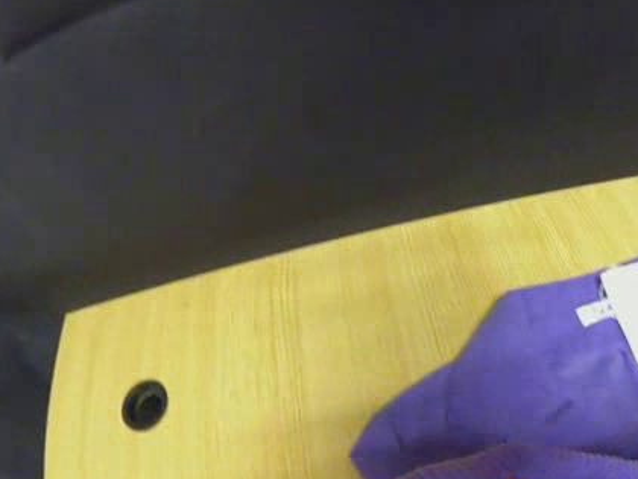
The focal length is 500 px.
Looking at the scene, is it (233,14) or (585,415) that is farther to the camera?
(585,415)

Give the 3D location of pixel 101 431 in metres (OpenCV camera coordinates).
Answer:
(-0.237, 0.201, 0.426)

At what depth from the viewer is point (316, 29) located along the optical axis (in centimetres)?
24.7

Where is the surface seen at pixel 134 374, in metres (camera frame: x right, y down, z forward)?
(-0.198, 0.145, 0.459)

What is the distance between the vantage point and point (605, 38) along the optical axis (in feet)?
0.791

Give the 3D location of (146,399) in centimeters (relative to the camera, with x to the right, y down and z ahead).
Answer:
(-17.9, 16.5, 43.6)

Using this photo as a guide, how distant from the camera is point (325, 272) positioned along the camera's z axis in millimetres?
464

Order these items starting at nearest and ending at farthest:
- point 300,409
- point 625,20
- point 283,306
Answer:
point 625,20, point 300,409, point 283,306

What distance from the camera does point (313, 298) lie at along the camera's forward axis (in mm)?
451

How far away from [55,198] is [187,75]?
0.163m

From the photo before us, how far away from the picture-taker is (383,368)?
0.380 m

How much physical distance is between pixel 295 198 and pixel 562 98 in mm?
217

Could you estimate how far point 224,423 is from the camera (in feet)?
1.285

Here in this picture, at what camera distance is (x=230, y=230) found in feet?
1.359

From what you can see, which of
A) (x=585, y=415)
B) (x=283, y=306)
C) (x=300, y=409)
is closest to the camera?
(x=585, y=415)

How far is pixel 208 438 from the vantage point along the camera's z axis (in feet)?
1.263

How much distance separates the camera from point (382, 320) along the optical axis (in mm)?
413

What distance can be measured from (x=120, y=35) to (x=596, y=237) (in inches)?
16.48

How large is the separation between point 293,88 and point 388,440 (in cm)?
28.1

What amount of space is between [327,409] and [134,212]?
236 mm

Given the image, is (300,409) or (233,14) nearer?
(233,14)

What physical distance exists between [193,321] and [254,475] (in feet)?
0.622

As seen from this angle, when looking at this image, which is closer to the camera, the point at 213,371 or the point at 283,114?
the point at 283,114
